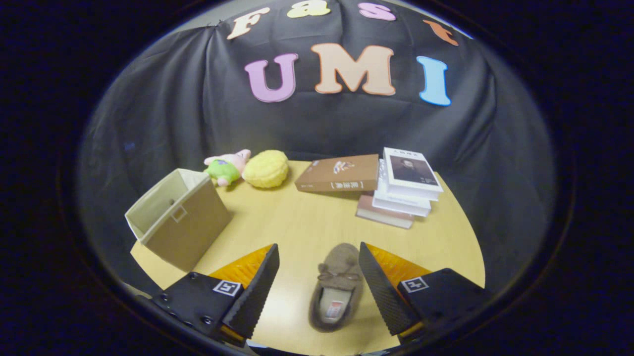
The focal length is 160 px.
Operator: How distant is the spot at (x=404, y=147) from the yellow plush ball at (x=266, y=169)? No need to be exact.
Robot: Close to 61 centimeters.
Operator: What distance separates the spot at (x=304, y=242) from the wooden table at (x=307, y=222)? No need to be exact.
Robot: Just about 7 centimeters.
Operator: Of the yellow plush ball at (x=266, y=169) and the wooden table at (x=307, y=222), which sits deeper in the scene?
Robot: The yellow plush ball.
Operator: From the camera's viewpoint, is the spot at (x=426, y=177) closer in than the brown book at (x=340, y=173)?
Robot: Yes.
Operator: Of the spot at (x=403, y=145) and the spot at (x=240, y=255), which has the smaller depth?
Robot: The spot at (x=240, y=255), I think.
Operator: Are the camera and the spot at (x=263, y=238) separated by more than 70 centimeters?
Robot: No.
